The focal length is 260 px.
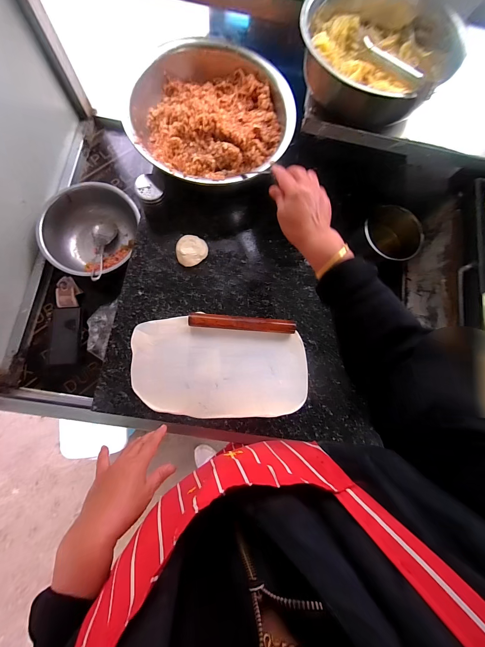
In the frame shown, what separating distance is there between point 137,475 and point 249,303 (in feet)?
1.280

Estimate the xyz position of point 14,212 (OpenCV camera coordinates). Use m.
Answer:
(-0.575, -0.279, 0.663)

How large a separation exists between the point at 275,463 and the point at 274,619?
126mm

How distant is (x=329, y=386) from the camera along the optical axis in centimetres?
59.3

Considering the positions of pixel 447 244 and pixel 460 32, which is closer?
pixel 460 32

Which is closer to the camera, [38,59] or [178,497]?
[178,497]

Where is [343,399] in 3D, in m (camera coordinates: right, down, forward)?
(0.227, 0.172, 0.590)

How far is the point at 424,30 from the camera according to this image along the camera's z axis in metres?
0.459

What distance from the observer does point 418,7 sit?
435mm

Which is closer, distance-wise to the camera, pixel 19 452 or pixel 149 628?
pixel 149 628

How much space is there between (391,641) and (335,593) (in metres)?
0.029

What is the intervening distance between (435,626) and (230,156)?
0.677 metres

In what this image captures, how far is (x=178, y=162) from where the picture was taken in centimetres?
57.6

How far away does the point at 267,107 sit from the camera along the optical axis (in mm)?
600

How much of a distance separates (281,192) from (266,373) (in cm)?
36.0

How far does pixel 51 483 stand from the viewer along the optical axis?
1.205 metres

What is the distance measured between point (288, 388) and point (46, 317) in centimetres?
70.5

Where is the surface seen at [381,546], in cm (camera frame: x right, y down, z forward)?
(9.2, 14.7, 17.3)

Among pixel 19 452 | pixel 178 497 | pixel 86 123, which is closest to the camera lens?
pixel 178 497

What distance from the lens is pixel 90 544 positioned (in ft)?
0.941

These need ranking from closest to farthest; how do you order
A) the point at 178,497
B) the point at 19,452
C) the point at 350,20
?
the point at 178,497, the point at 350,20, the point at 19,452

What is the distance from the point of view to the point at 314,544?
180 mm

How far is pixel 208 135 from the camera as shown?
56.2 centimetres
